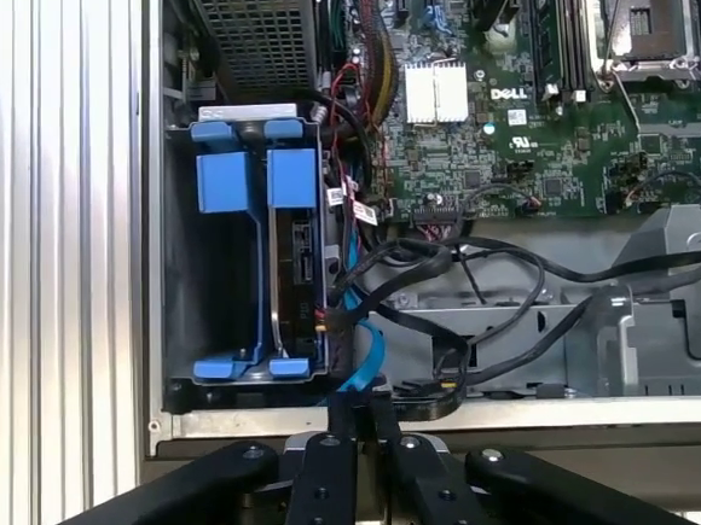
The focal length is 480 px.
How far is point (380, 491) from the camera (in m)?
0.111
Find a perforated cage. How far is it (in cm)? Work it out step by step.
Location: (261, 25)
Edge pixels: (219, 45), (315, 39)
Size in pixels = sqrt((315 - 219)^2 + (45 - 39)^2) = 96 px
Real size: about 5.2 cm
Distance from the camera = focal length * real size / size in pixels = 480 * 5.2 / 96 = 26.0 cm
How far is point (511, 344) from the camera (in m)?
0.262
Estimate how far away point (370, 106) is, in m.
0.296
